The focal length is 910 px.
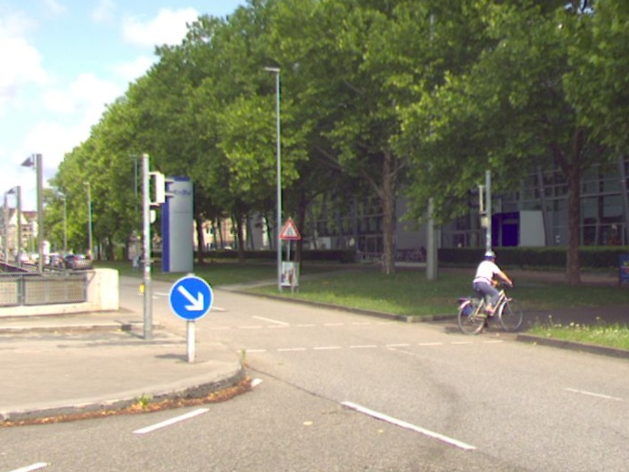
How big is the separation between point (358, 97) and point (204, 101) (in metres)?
24.6

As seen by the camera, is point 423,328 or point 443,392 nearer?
point 443,392

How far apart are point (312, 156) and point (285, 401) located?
90.1ft

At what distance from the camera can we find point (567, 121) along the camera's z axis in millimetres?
24146

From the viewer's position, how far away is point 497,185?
26.8 meters

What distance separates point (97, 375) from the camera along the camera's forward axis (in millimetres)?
12818

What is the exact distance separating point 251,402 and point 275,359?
5622 millimetres

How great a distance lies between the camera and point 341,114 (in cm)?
3900

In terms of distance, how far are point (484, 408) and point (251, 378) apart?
3233 millimetres

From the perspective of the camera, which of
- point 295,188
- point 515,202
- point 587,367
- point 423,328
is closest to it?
point 587,367

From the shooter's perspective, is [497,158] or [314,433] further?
[497,158]

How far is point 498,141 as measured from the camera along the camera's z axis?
89.3 feet

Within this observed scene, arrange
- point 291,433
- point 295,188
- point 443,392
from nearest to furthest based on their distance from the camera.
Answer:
point 291,433 < point 443,392 < point 295,188

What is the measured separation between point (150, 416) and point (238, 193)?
43.9m

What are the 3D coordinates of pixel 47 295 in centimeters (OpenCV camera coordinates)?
(-583, 129, 2080)

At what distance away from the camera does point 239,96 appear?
2009 inches

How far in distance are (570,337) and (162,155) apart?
4832cm

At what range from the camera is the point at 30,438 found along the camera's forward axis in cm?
866

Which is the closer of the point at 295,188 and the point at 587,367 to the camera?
the point at 587,367

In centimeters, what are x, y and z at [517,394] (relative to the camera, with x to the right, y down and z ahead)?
(289, 218, 1268)

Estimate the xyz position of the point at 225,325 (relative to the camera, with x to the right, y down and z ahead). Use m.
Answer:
(-2.28, 2.26, 24.16)

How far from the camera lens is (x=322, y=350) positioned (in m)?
18.0

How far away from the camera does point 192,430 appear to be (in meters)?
9.11
